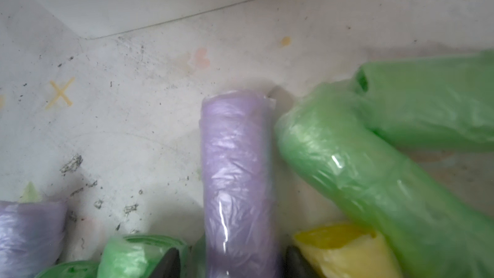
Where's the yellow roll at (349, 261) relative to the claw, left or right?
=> Right
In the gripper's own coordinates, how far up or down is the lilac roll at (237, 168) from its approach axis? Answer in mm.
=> Up 35 mm
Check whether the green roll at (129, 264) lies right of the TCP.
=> No
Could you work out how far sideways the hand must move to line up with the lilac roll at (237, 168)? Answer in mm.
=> Right 2 mm
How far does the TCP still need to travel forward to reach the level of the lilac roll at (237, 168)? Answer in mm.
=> 14 mm
